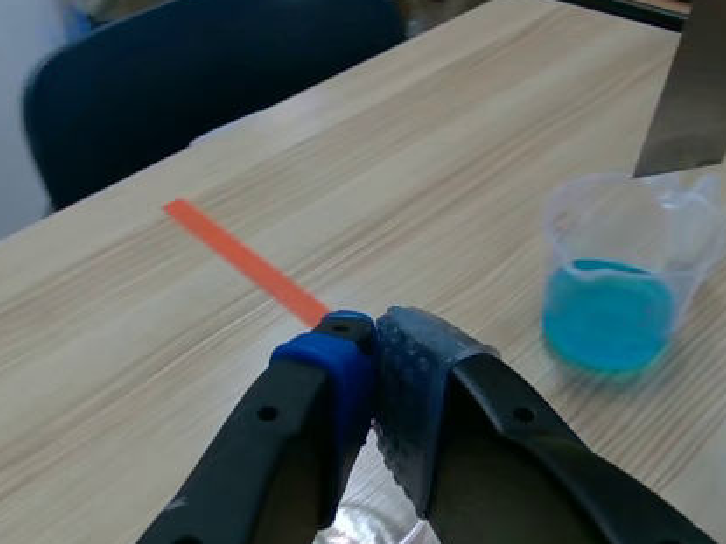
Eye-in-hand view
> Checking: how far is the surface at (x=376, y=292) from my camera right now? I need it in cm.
47.6 centimeters.
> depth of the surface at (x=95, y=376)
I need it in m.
0.430 meters.
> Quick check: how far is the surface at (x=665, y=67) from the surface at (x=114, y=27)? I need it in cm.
53.6 centimeters.
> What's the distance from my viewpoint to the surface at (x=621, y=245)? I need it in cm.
44.0 centimeters.
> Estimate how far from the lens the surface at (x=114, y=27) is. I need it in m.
0.667 meters.
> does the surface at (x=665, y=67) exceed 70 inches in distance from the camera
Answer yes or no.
No.
